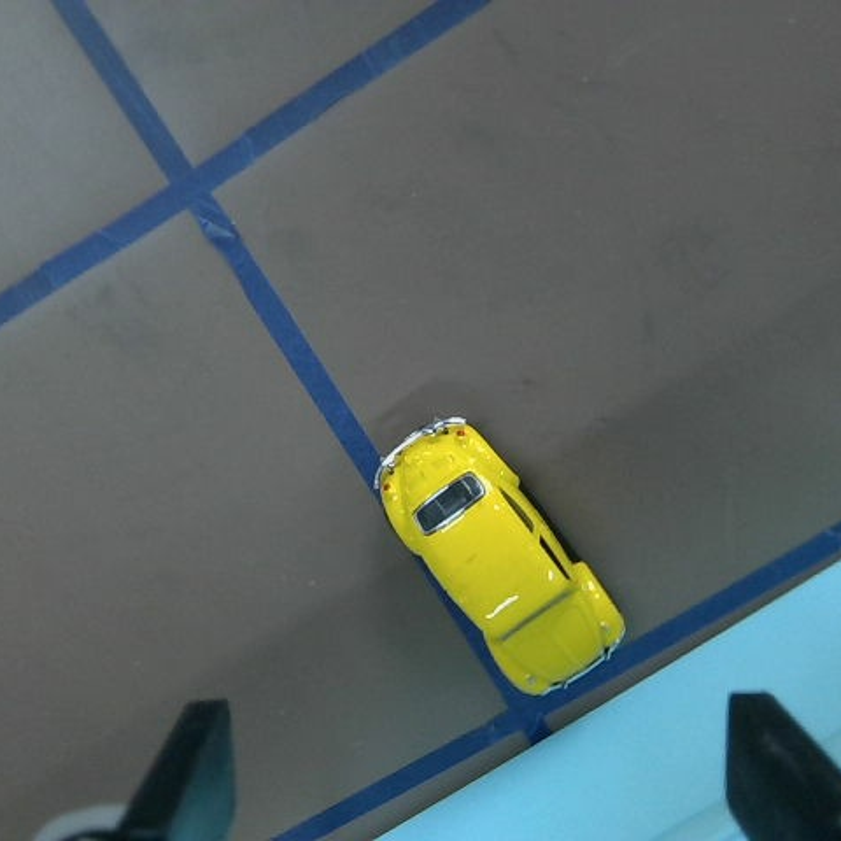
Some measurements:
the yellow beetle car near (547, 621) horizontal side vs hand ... right
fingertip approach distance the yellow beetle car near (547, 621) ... 122mm
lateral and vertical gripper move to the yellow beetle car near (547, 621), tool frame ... right by 34mm, then down by 23mm
